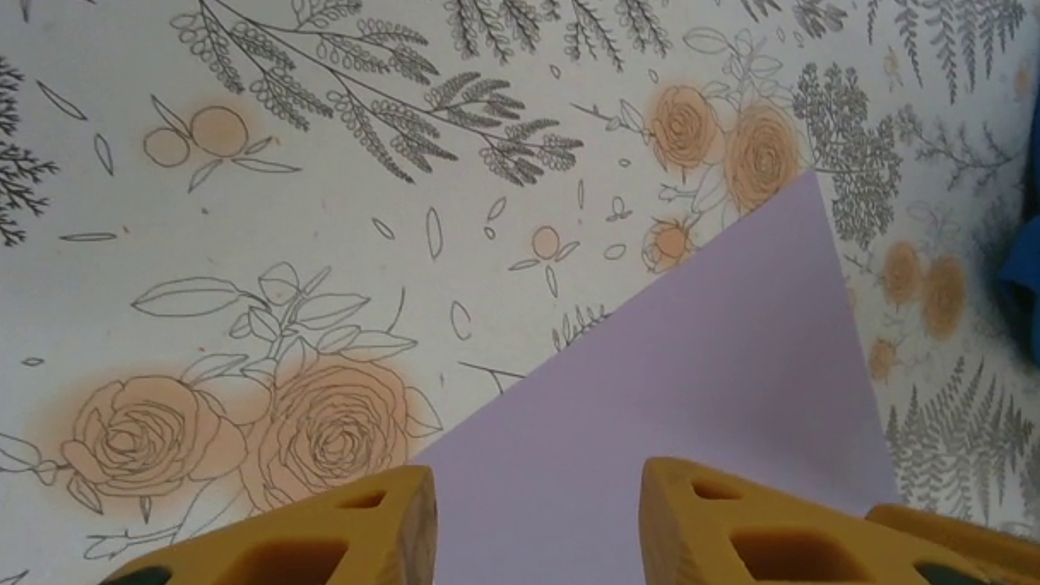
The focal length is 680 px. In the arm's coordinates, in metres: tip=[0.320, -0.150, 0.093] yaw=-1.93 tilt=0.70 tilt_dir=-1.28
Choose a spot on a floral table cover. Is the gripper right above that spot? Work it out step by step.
Floral table cover: pixel (354, 113)
Going straight down, the gripper lands at: (345, 378)
Offset right in the picture ≈ 0.005 m
Offset up in the picture ≈ 0.065 m
Picture right, in the arm's axes = (cos(yaw), sin(yaw)) = (cos(-1.93), sin(-1.93)) = (-0.352, -0.936)
Picture up, in the arm's axes = (-sin(yaw), cos(yaw)) = (0.936, -0.352)
Move = offset right · picture right + offset up · picture up = 0.005 · (-0.352, -0.936) + 0.065 · (0.936, -0.352) = (0.059, -0.028) m
Target = tip + move = (0.320, -0.150) + (0.059, -0.028) = (0.379, -0.178) m
Length of the move = √(0.059² + (-0.028)²) = 0.065 m
Lined up (within 0.02 m)? 0.065 ≥ 0.02, so no
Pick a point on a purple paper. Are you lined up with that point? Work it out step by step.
Purple paper: pixel (731, 370)
Going straight down, the gripper lands at: (345, 378)
Offset right in the picture ≈ 0.140 m
Offset up in the picture ≈ -0.017 m
Picture right, in the arm's axes = (cos(yaw), sin(yaw)) = (cos(-1.93), sin(-1.93)) = (-0.352, -0.936)
Picture up, in the arm's axes = (-sin(yaw), cos(yaw)) = (0.936, -0.352)
Move = offset right · picture right + offset up · picture up = 0.140 · (-0.352, -0.936) + (-0.017) · (0.936, -0.352) = (-0.065, -0.125) m
Target = tip + move = (0.320, -0.150) + (-0.065, -0.125) = (0.255, -0.275) m
Length of the move = √((-0.065)² + (-0.125)²) = 0.141 m
Lined up (within 0.02 m)? 0.141 ≥ 0.02, so no
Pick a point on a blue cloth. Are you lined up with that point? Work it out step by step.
Blue cloth: pixel (1039, 276)
Going straight down, the gripper lands at: (345, 378)
Offset right in the picture ≈ 0.311 m
Offset up in the picture ≈ 0.008 m
Picture right, in the arm's axes = (cos(yaw), sin(yaw)) = (cos(-1.93), sin(-1.93)) = (-0.352, -0.936)
Picture up, in the arm's axes = (-sin(yaw), cos(yaw)) = (0.936, -0.352)
Move = offset right · picture right + offset up · picture up = 0.311 · (-0.352, -0.936) + 0.008 · (0.936, -0.352) = (-0.102, -0.294) m
Target = tip + move = (0.320, -0.150) + (-0.102, -0.294) = (0.218, -0.444) m
Length of the move = √((-0.102)² + (-0.294)²) = 0.311 m
Lined up (within 0.02 m)? 0.311 ≥ 0.02, so no
